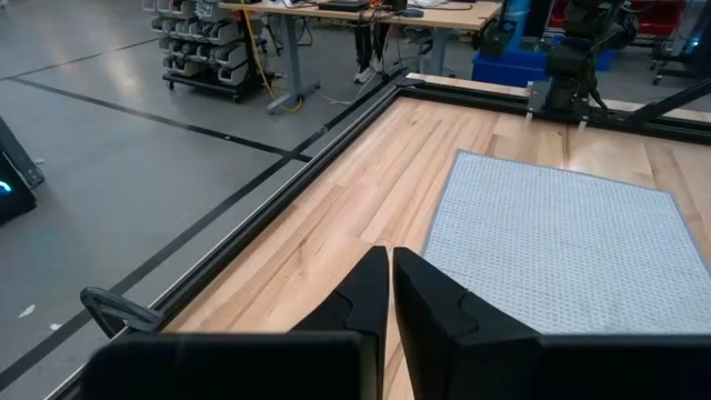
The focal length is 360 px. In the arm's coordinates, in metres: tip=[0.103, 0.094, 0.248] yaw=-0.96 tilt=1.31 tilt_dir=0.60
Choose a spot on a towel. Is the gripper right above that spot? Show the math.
Towel: pixel (556, 245)
Going straight down, the gripper lands: below the picture
Gap right in the picture ≈ 0.256 m
Gap up in the picture ≈ 0.281 m
Picture right, in the arm's axes = (cos(yaw), sin(yaw)) = (cos(-0.96), sin(-0.96)) = (0.574, -0.819)
Picture up, in the arm's axes = (-sin(yaw), cos(yaw)) = (0.819, 0.574)
Move = gap right * picture right + gap up * picture up = 0.256 * (0.574, -0.819) + 0.281 * (0.819, 0.574) = (0.377, -0.048) m
New position = tip + move = (0.103, 0.094) + (0.377, -0.048) = (0.480, 0.046) m
Length of the move = sqrt(0.377^2 + (-0.048)^2) = 0.380 m
Lined up (within 0.02 m)? 0.380 >= 0.02, so no
